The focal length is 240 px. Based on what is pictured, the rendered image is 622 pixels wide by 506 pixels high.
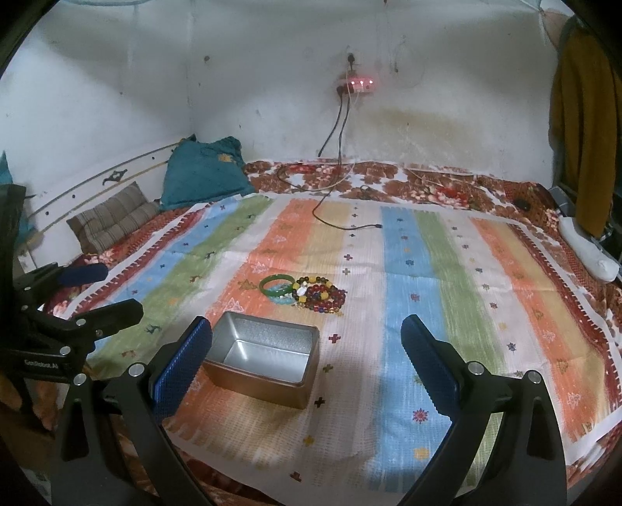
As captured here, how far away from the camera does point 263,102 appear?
3.368 ft

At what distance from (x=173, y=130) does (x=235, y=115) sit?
14.34 inches

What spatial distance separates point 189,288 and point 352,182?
2.473 feet

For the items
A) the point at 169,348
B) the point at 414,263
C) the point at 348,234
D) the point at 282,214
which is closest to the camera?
the point at 169,348

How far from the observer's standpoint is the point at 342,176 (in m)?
1.00

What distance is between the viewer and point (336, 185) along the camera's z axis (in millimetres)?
942

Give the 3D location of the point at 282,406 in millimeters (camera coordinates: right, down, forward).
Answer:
(-36, 194, 260)

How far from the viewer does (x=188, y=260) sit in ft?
1.80

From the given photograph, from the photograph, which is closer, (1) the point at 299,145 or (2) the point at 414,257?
(2) the point at 414,257

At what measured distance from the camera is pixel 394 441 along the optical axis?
8.01 inches

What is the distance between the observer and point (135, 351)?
12.02 inches

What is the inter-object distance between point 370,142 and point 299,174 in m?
0.37

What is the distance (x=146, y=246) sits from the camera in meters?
0.62

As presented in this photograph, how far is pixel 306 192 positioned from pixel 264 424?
0.81 m

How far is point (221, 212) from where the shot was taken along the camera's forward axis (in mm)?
789

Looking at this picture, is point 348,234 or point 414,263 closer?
point 414,263

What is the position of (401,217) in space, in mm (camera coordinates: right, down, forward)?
(287, -116, 708)

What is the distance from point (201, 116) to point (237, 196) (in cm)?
72.4

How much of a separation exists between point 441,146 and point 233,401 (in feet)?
3.94

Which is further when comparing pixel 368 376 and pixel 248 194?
pixel 248 194

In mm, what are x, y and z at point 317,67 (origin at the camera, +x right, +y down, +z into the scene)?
(33, -877, 869)

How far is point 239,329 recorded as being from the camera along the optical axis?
13.30 inches

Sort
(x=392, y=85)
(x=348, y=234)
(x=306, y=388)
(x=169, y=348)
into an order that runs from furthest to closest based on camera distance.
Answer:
(x=392, y=85) > (x=348, y=234) > (x=306, y=388) > (x=169, y=348)
